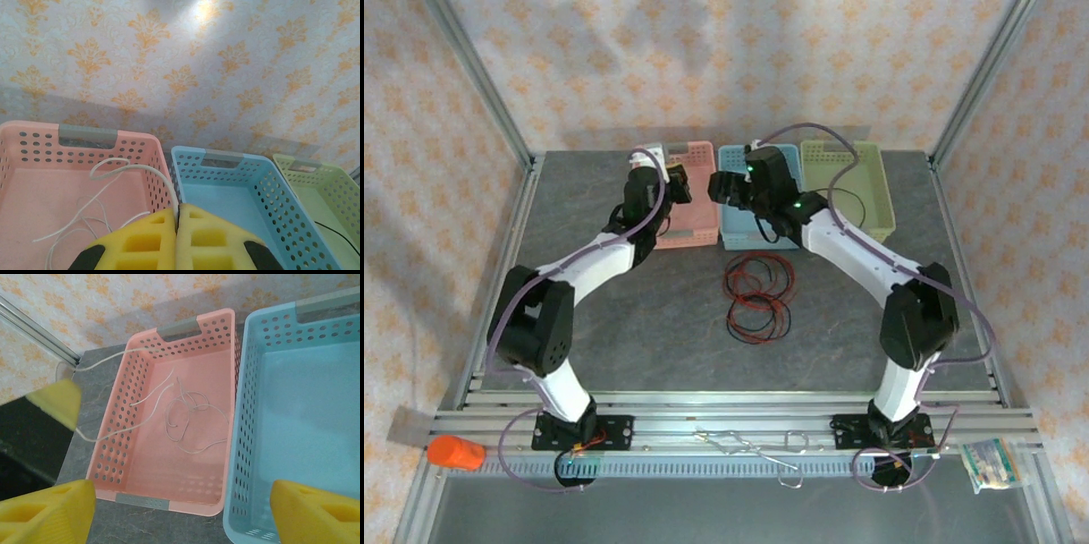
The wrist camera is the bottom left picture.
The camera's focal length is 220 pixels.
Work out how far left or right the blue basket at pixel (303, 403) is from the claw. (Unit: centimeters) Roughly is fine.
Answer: 17 cm to the right
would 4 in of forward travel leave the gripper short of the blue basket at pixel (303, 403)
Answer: Yes
